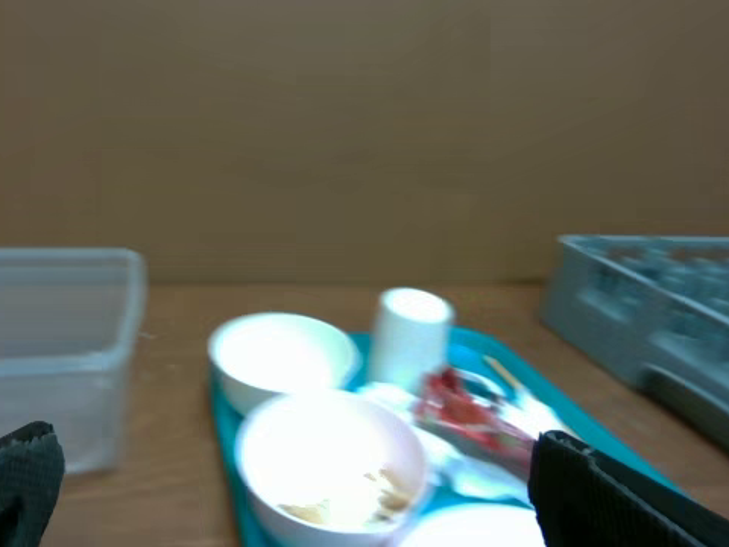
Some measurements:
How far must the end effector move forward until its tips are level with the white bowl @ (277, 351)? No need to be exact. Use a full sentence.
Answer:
Along where the gripper points, the separation between its tips and the white bowl @ (277, 351) is 31 centimetres.
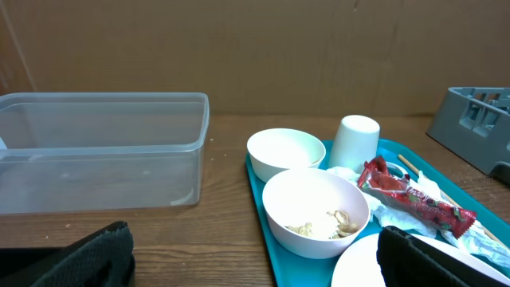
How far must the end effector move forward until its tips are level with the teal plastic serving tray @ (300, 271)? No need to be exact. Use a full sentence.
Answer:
Along where the gripper points, the separation between its tips and the teal plastic serving tray @ (300, 271) is 11 centimetres.
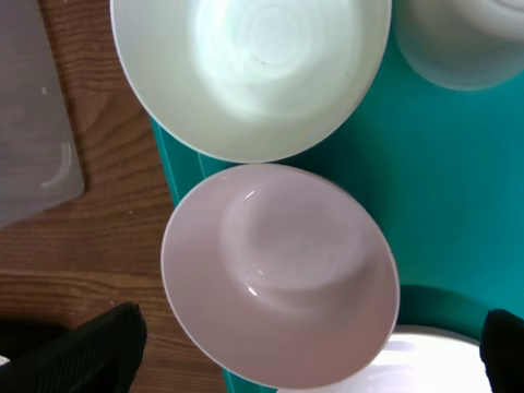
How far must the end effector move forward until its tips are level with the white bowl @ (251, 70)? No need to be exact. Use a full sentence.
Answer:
Along where the gripper points, the separation between its tips and the white bowl @ (251, 70) is 13 centimetres.
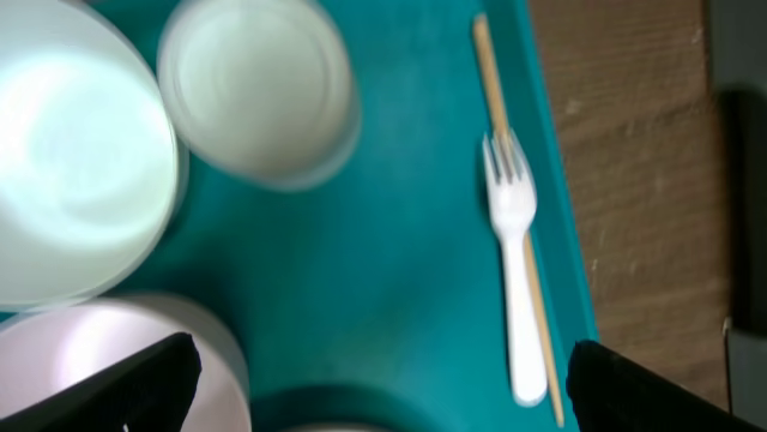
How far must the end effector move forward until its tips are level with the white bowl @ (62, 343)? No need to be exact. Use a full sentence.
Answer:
Along where the gripper points, the separation between its tips and the white bowl @ (62, 343) is 7 centimetres.
